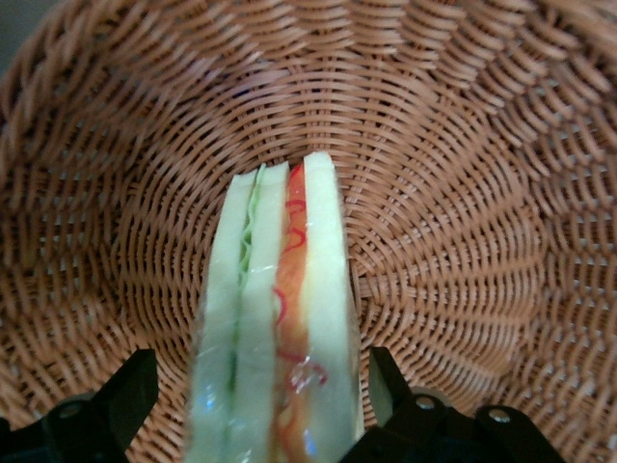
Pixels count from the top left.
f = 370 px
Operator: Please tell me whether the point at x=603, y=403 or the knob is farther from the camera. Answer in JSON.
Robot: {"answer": null}
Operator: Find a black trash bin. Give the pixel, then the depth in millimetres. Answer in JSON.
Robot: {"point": null, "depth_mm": null}
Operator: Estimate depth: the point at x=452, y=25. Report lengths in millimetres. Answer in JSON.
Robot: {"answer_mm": 146}
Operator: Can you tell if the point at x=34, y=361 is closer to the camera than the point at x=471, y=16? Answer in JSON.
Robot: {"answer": false}
